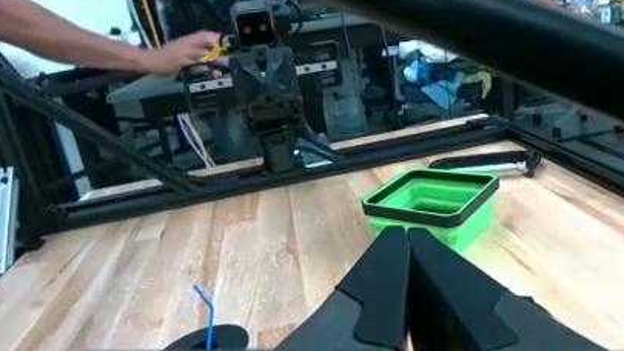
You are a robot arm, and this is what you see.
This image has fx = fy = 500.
### Not the pixel distance, the real one: how far is point 253,211 from point 456,151?
334 millimetres

### How much further from the lens than point 563,163 is point 456,151?
137 millimetres

### Distance of point 264,251 from the lens?
570 millimetres

### I want to know how far point 253,211 is from the camera.
690 millimetres

### Depth of point 254,302 from the viewer?
473 millimetres

### Please determine how far apart point 8,296 and point 563,163 are.
693 millimetres

